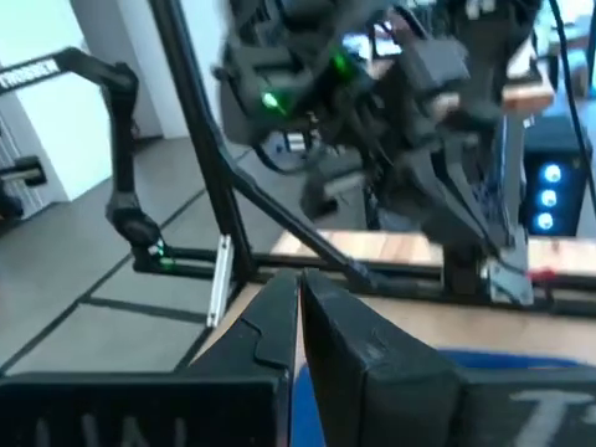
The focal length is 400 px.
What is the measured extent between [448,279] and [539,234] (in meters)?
1.78

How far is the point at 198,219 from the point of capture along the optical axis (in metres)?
2.96

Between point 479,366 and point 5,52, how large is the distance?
4031 millimetres

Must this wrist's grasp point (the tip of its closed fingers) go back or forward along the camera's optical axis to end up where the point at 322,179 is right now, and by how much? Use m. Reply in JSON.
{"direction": "forward", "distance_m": 0.180}

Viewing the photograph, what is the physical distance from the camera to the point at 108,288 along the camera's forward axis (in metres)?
2.35

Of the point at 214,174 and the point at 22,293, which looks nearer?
the point at 214,174

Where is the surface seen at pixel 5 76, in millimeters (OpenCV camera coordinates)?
(-393, -198, 508)

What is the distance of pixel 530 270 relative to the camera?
0.62m

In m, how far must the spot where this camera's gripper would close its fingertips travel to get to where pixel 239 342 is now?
0.05

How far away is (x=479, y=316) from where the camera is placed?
587 millimetres

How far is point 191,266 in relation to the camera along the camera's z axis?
31.90 inches

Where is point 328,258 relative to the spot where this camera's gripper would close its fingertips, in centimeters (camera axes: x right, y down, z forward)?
(4.6, 4.0, 55.9)

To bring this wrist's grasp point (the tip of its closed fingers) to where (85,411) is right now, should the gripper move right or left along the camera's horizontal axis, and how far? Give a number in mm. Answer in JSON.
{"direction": "left", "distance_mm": 20}

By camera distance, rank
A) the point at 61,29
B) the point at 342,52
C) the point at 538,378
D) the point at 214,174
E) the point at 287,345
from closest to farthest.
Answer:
the point at 538,378, the point at 287,345, the point at 342,52, the point at 214,174, the point at 61,29

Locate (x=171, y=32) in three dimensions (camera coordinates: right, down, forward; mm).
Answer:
(-162, -245, 505)

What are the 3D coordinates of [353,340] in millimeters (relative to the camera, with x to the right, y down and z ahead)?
(9, 19, 67)

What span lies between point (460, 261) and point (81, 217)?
3.46m

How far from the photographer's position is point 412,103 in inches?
11.43

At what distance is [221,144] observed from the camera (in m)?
0.60

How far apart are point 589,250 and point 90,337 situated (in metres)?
2.13

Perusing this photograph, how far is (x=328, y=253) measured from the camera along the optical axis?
0.67 metres

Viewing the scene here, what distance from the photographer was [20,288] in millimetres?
2569

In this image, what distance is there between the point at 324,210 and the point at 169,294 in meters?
2.04

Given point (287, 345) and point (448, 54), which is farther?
point (448, 54)

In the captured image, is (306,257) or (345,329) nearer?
(345,329)

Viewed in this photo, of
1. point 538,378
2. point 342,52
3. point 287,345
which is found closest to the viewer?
point 538,378

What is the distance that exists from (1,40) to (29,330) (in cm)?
246.7
